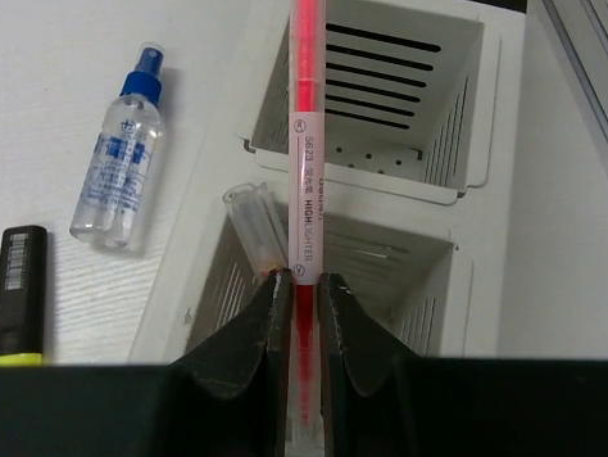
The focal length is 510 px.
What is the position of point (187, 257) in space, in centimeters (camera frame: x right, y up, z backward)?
(-3.6, -0.9, -15.6)

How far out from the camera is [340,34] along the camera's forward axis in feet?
0.693

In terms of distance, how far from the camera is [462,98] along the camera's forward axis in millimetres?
201

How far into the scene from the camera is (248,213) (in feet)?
0.530

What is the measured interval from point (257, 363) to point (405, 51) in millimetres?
171

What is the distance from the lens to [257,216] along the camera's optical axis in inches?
6.38

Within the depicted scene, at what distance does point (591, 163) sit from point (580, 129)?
0.99 inches

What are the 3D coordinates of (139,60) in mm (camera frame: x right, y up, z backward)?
(-103, 105, -312)

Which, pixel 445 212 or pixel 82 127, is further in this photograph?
pixel 82 127

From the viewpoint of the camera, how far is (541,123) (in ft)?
1.061

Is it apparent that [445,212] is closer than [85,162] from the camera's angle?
Yes

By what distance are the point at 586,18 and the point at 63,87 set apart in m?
0.385

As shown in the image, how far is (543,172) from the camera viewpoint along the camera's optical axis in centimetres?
31.1

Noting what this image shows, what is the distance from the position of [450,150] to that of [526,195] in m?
0.127

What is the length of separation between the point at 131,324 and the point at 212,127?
150 mm

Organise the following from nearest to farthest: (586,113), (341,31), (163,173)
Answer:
(341,31)
(163,173)
(586,113)

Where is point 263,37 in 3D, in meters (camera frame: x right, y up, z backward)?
(-0.015, 0.071, -0.185)

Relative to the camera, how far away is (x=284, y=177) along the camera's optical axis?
0.164m

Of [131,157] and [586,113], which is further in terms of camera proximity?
[586,113]

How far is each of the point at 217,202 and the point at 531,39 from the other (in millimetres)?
292

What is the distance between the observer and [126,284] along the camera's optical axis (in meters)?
0.284

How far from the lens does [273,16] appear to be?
18.9cm

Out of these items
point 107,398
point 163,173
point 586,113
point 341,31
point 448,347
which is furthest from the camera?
point 586,113
